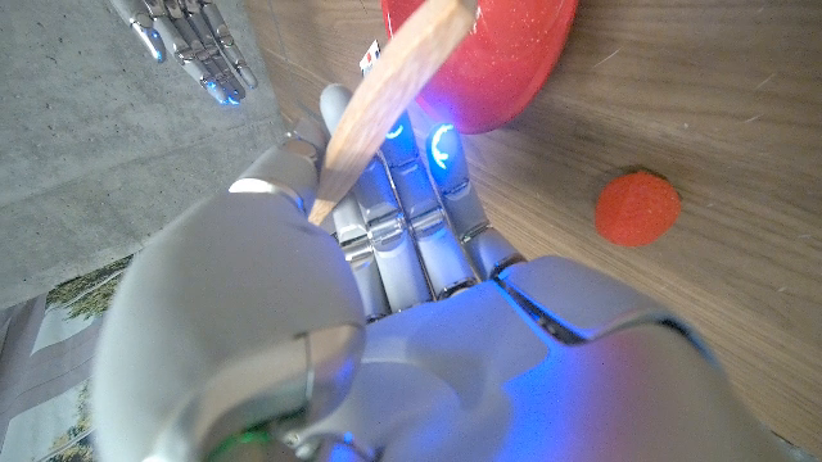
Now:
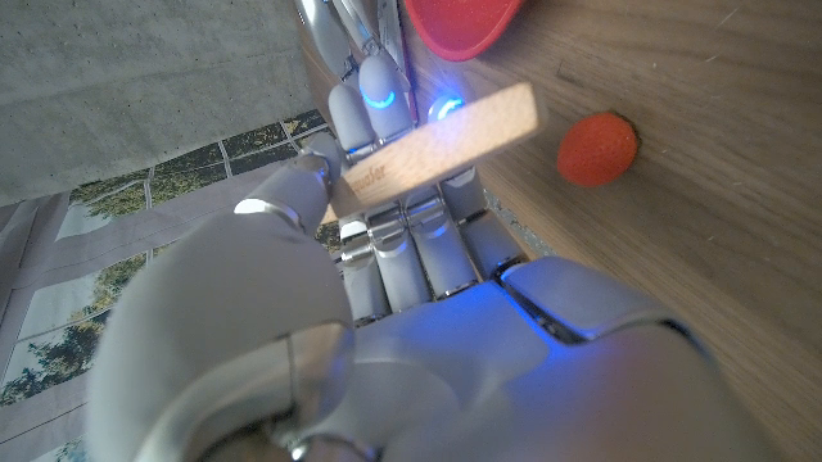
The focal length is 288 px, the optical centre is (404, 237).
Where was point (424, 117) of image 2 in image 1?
hidden
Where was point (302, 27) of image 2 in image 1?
[280, 94]
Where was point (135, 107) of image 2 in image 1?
[115, 195]
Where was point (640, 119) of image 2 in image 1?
[676, 175]
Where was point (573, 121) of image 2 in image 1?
[598, 177]
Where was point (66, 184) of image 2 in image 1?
[41, 286]
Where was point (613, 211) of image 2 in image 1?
[657, 262]
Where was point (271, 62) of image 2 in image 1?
[252, 130]
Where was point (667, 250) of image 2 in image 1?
[729, 301]
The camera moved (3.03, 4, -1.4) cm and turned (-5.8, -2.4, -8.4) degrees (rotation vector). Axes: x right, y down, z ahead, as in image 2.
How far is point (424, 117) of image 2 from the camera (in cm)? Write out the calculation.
In image 1: hidden, so can't triangulate
Depth ≈ 39.5 cm
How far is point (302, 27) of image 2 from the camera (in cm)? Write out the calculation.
In image 1: (280, 94)
Lens distortion: small, but non-square pixels can throw off triangulation
Depth ≈ 79.6 cm
